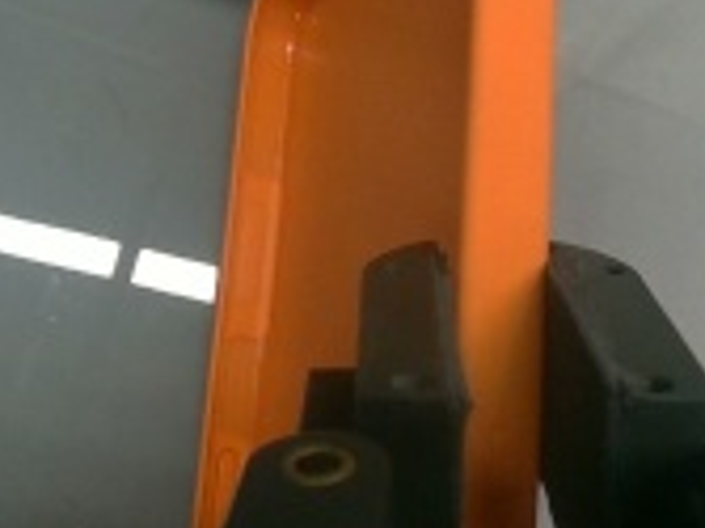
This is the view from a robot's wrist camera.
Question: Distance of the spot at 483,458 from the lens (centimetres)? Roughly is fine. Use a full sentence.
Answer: The camera's distance to the spot at 483,458 comes out to 9 centimetres.

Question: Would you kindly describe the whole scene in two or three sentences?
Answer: A long orange object with raised edges runs from the top to the bottom of the photo, with a dark gripper finger on each side of its right edge. A dark part with a brass-coloured ring around a hole is at the bottom. The surroundings are grey, with two bright white patches that look like reflections on the left.

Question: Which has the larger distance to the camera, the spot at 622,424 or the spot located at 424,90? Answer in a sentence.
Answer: Between the spot located at 424,90 and the spot at 622,424, the one that lies farther from the camera is the spot located at 424,90.

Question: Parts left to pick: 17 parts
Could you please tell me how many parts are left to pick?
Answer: 17 parts

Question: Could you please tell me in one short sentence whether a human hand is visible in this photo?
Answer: No, there is no human hand visible.

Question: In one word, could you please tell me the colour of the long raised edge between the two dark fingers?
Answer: Orange

